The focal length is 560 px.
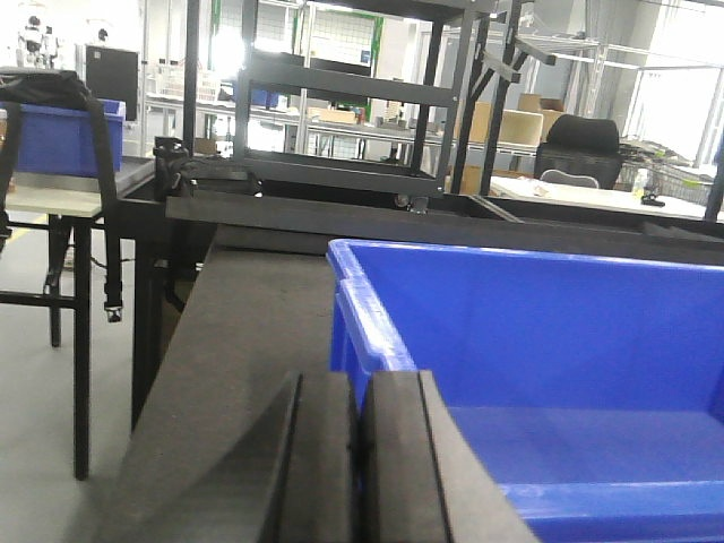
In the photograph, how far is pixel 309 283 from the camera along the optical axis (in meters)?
0.902

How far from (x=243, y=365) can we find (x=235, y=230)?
1.448ft

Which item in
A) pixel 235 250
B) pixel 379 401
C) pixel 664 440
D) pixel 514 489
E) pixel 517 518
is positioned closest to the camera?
pixel 517 518

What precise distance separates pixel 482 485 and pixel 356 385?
261mm

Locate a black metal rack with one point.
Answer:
(339,89)

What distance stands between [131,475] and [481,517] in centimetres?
43.4

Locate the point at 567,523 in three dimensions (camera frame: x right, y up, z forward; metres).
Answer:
(0.079, -0.100, 0.204)

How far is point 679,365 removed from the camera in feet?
1.966

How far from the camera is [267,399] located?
1.828 ft

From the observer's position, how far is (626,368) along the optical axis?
0.591m

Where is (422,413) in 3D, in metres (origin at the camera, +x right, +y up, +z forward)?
(0.013, -0.028, 0.096)

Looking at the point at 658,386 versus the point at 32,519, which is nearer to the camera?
the point at 658,386

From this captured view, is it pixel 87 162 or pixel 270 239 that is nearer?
pixel 270 239

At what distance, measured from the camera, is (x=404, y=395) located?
0.101m

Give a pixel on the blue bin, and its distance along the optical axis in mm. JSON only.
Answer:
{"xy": [544, 339], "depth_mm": 568}

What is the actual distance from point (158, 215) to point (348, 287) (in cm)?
108.8

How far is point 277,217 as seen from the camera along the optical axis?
1017 millimetres

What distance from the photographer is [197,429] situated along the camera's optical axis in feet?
1.649

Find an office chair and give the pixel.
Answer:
(583, 136)

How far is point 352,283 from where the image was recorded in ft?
1.336
